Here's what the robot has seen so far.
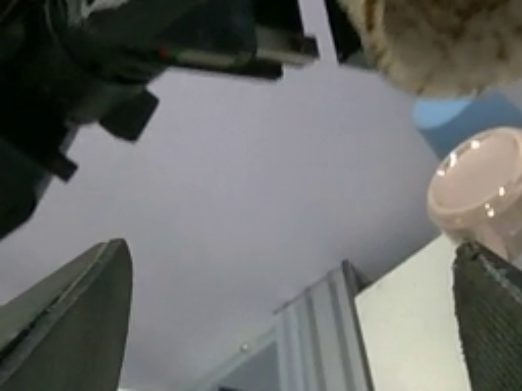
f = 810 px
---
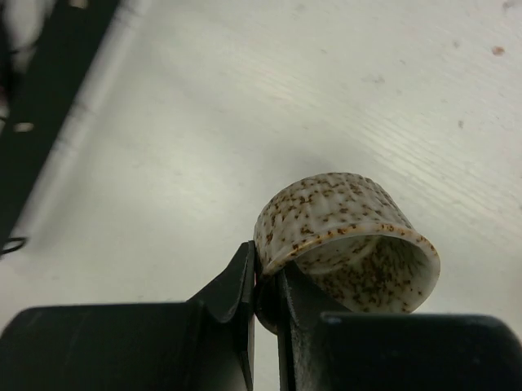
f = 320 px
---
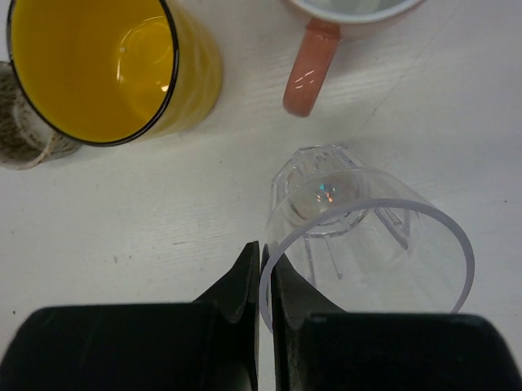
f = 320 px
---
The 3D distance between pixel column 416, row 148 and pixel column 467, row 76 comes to 5.3 cm.
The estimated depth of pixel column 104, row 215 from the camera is 26.9 cm.
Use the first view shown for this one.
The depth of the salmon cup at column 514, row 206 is 47.8 cm.
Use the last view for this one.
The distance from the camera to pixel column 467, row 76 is 20.2 cm.
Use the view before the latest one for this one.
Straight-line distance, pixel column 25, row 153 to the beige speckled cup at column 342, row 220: 24.8 cm.
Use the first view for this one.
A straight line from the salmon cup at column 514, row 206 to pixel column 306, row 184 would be 30.8 cm long.
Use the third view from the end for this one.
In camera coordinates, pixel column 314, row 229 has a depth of 79.3 cm.
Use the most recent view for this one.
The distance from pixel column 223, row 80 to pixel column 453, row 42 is 15.0 cm.
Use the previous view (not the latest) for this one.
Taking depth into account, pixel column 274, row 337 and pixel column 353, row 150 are 15.7 cm apart.
